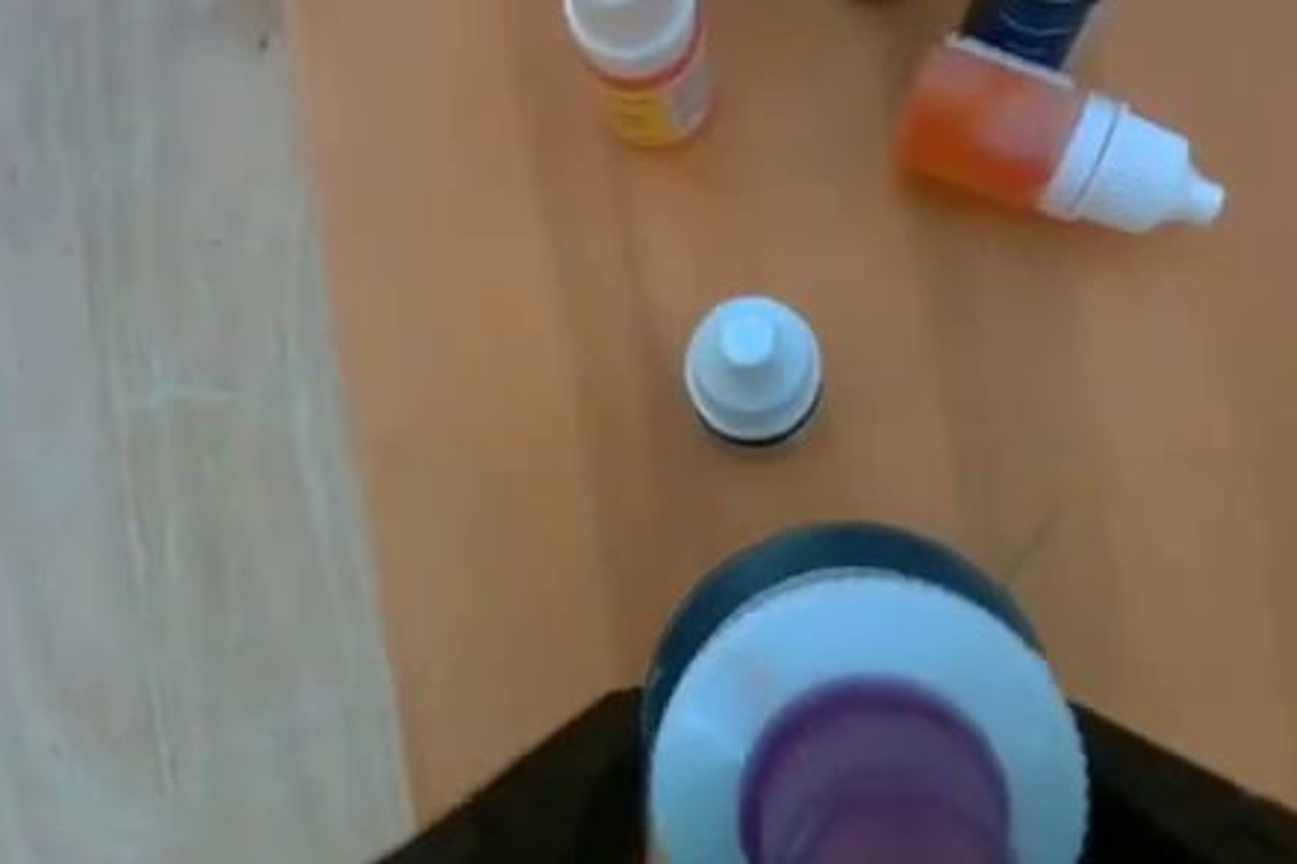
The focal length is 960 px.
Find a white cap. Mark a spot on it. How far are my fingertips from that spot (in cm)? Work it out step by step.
Where the fingertips would meet: at (812, 707), depth ≈ 11.0 cm
White cap: at (753, 364), depth ≈ 11.5 cm
Ahead = object depth − fingertip depth = 11.5 − 11.0 = 0.5 cm
Right of the fingertips ≈ -0.7 cm
Down from the fingertips ≈ -4.0 cm
Total distance = √(ahead² + right² + down²) = √(0.5² + (-0.7)² + (-4.0)²) = 4.1 cm
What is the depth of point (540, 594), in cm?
15.3
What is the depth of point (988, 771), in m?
0.07
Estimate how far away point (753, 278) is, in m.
0.15
